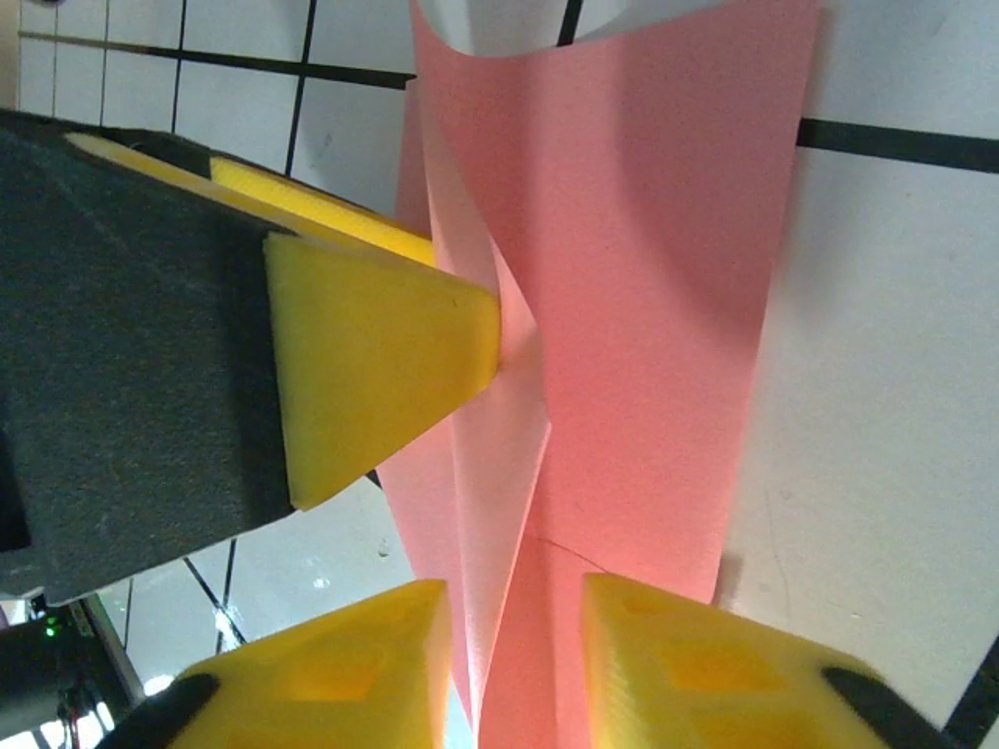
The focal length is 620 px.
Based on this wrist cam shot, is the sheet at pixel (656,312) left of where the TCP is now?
nope
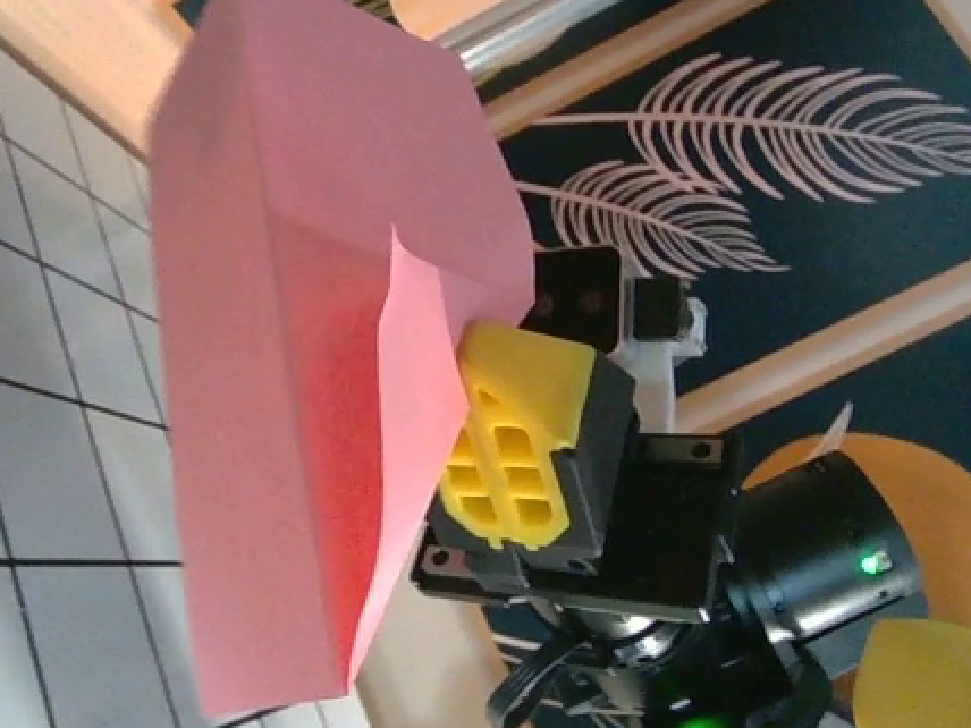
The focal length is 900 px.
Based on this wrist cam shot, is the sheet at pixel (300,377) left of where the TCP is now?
yep
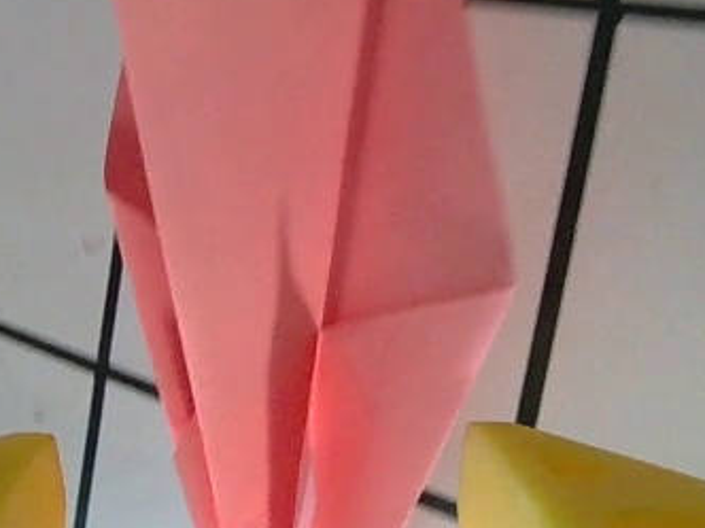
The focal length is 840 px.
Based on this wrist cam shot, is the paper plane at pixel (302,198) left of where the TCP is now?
nope
